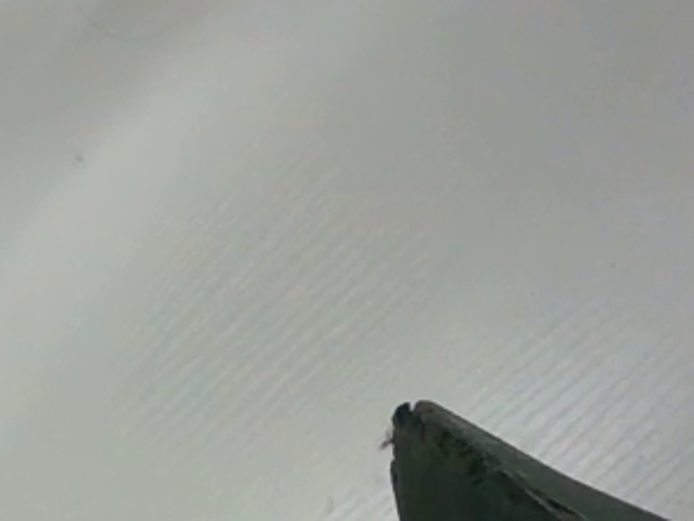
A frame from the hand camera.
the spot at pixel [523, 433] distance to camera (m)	0.279
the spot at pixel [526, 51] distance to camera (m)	0.324
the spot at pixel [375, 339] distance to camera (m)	0.311
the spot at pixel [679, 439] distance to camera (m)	0.261
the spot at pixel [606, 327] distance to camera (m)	0.279
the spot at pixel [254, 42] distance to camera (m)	0.384
